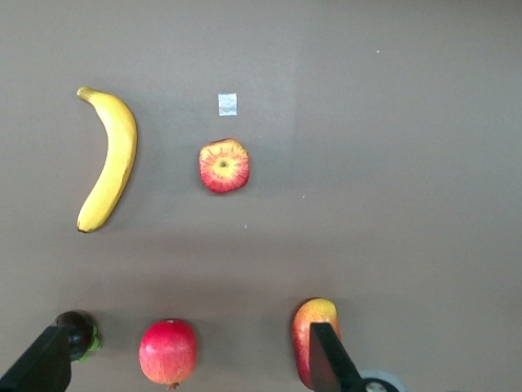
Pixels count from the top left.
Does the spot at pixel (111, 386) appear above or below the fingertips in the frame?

below

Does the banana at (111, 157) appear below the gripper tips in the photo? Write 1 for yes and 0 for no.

0

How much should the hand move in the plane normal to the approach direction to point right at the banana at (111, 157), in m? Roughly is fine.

left by 0.13, up by 0.06

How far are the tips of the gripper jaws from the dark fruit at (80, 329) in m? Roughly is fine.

0.42

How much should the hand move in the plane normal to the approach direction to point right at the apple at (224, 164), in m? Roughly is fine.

right by 0.02, up by 0.05

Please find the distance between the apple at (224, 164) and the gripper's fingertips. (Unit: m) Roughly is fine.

0.34

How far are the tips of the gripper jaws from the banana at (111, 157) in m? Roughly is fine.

0.39

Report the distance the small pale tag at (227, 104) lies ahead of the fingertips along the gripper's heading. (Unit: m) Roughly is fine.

0.40

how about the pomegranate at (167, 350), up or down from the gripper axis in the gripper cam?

down

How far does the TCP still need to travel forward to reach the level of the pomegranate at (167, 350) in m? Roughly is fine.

0.33

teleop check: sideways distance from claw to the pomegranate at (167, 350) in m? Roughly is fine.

left by 0.05

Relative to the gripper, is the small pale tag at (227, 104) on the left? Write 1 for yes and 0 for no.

0

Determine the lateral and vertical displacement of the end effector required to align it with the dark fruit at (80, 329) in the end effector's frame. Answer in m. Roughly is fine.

left by 0.17, down by 0.16

